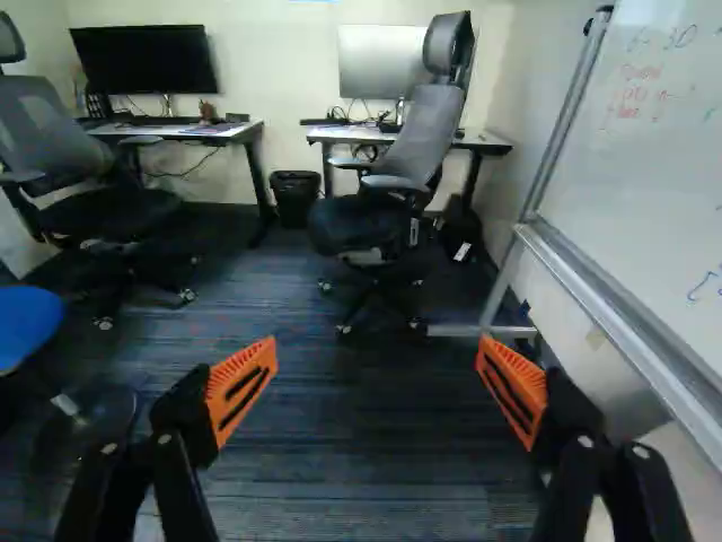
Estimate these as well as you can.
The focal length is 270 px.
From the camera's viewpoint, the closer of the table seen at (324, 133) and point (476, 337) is point (476, 337).
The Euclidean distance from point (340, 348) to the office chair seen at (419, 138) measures 98.8 centimetres.
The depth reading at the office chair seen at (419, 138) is 109.4 centimetres.
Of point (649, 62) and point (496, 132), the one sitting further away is point (496, 132).
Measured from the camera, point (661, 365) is 47.0 centimetres away.
